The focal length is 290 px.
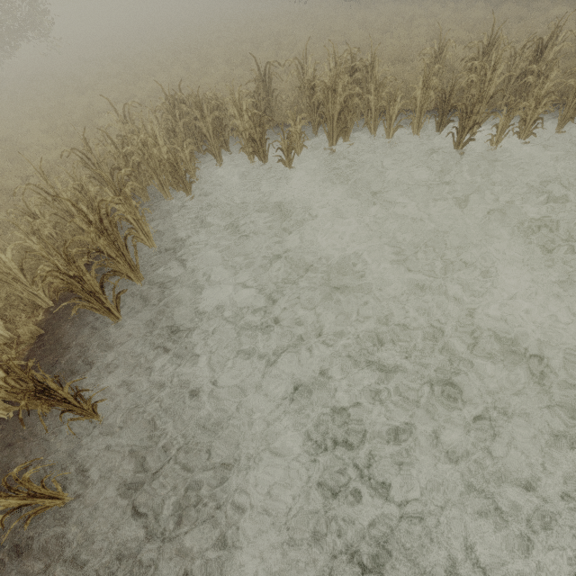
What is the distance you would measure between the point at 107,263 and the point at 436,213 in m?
6.59

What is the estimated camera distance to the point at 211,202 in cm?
745

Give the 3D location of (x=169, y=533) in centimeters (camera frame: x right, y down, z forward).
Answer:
(-131, 270, 318)

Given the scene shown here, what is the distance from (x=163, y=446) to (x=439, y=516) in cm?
332

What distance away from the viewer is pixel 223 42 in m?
18.9

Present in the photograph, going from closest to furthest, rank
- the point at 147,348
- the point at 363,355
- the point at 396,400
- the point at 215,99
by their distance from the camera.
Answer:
the point at 396,400
the point at 363,355
the point at 147,348
the point at 215,99

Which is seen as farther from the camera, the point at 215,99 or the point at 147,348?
the point at 215,99

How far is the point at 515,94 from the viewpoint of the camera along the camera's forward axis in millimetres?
7660

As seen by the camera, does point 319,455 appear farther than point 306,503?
Yes

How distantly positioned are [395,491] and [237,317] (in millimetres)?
3251

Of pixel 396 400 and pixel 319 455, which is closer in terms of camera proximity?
pixel 319 455

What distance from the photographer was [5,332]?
5055 millimetres

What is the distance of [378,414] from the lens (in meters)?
3.75

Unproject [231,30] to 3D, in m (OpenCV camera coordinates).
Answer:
(-4.10, -18.79, 20.98)

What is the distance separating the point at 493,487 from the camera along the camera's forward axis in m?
3.14

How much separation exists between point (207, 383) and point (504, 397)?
4017 mm

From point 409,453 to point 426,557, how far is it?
91cm

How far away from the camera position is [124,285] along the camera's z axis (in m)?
5.78

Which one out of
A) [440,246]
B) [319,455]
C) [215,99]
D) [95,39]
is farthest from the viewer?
[95,39]

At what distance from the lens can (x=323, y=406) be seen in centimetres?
388

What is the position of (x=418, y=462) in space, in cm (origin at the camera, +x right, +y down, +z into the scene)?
(152, 203, 336)

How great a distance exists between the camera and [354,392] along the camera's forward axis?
3957 millimetres
